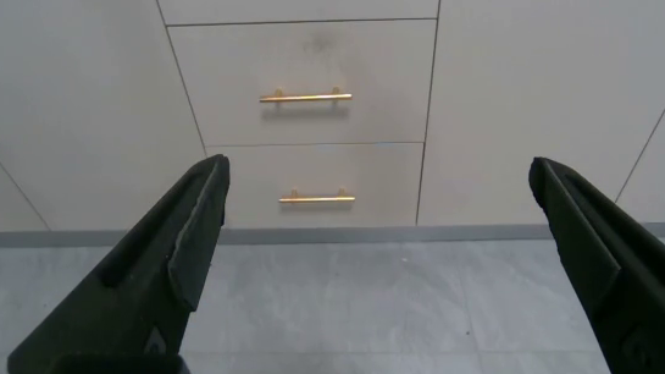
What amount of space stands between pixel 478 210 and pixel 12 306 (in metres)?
1.089

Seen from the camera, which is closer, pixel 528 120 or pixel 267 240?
pixel 528 120

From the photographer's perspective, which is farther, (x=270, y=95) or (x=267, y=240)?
(x=267, y=240)

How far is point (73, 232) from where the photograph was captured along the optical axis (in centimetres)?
102.6

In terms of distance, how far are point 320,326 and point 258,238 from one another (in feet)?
0.911

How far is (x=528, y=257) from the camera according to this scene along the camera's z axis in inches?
36.56

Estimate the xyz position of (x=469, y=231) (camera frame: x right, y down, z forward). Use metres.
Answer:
(0.339, 0.110, 0.976)

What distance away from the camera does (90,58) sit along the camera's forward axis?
66.3 cm

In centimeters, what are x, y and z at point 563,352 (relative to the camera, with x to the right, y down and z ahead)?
(45.7, 32.8, 77.2)

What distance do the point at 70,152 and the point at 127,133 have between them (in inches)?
5.41

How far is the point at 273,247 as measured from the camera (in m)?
1.000

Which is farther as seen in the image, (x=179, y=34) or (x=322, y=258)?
(x=322, y=258)

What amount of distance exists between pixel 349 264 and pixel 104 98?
1.974 ft

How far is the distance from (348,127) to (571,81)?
1.356 ft

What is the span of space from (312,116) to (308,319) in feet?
1.412

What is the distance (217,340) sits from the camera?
85.1cm

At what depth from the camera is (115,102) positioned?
28.39 inches

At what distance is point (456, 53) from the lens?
0.655 meters

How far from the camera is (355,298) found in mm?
884

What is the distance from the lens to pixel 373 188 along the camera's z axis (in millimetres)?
862

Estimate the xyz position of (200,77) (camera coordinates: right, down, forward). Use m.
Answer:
(-0.221, -0.185, 0.682)
